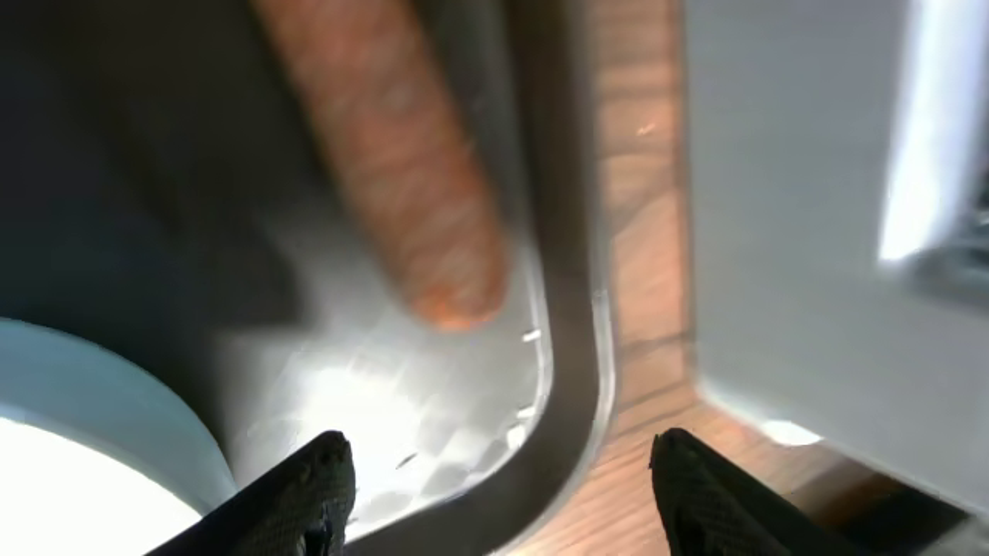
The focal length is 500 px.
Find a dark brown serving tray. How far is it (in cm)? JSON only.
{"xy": [564, 371], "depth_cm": 14.5}
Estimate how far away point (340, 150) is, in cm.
9.0
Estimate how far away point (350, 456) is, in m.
0.096
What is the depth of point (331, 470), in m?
0.085
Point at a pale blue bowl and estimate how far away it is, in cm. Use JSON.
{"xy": [93, 417], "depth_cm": 8.6}
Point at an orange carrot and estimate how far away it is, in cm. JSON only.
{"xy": [405, 170], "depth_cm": 9.0}
